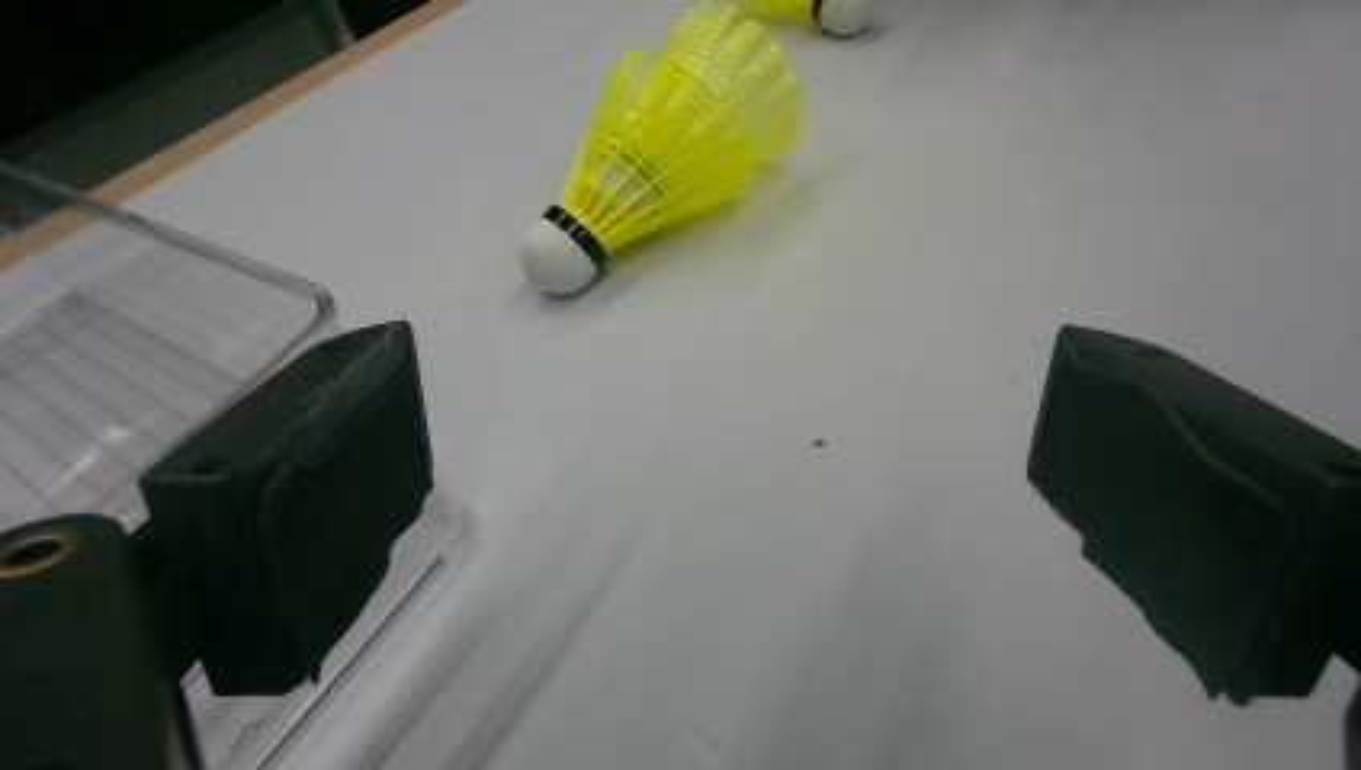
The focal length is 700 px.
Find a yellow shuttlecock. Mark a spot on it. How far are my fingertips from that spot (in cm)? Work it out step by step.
Where the fingertips would meet: at (743, 397), depth ≈ 11.2 cm
Yellow shuttlecock: at (701, 104), depth ≈ 23.7 cm
Forward = object depth - fingertip depth = 23.7 - 11.2 = 12.5 cm
Right of the fingertips ≈ -0.3 cm
Down from the fingertips ≈ -9.8 cm
Straight-line distance = √(forward² + right² + down²) = √(12.5² + (-0.3)² + (-9.8)²) = 15.9 cm
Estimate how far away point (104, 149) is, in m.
1.396
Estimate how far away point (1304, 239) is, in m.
0.206
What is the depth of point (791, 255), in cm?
24.1
